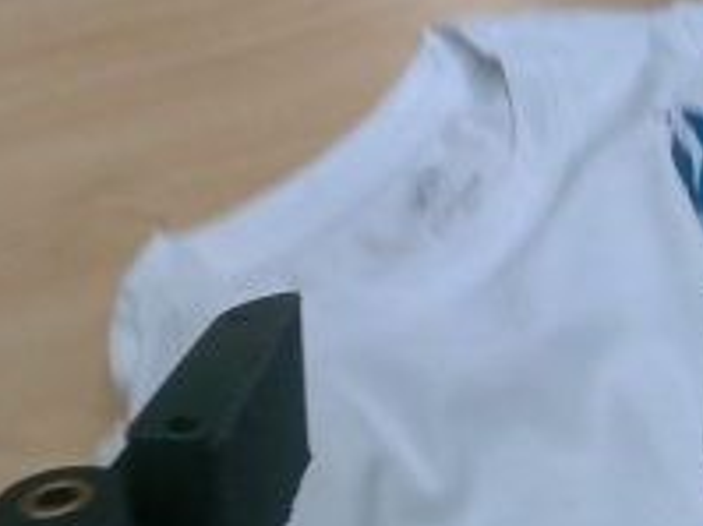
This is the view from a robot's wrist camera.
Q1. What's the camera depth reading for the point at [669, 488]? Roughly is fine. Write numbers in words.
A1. Eighteen centimetres

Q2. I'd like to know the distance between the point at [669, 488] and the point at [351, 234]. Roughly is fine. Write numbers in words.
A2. Eleven centimetres

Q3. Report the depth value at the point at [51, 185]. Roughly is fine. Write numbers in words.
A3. Twenty-four centimetres

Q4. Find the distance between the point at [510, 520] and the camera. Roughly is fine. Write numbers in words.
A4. Eighteen centimetres

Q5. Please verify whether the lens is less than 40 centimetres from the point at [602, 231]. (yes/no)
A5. Yes

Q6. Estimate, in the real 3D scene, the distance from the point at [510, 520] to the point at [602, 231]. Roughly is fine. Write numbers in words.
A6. Nine centimetres

